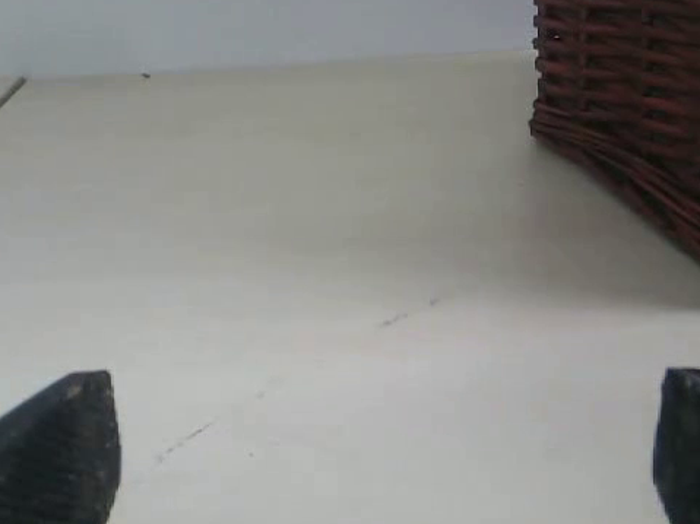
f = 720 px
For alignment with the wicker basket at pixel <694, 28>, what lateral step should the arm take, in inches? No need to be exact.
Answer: right: 6 inches
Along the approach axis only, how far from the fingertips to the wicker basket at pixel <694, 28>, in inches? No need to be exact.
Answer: 12 inches
